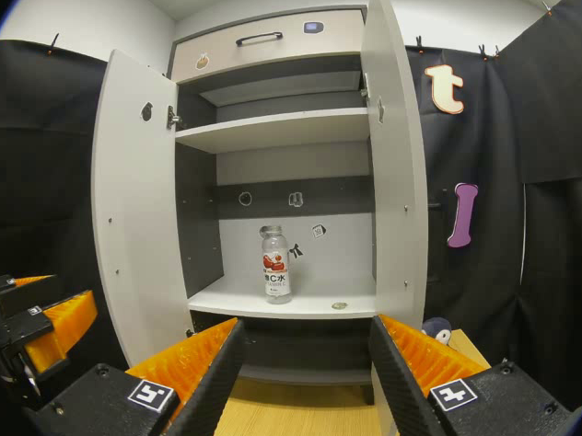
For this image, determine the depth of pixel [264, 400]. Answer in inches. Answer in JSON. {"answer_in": 23.3}
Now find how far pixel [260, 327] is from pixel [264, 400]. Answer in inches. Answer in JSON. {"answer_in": 11.8}
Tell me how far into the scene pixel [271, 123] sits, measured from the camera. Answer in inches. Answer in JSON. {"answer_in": 21.4}
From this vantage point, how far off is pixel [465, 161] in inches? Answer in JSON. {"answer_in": 35.3}
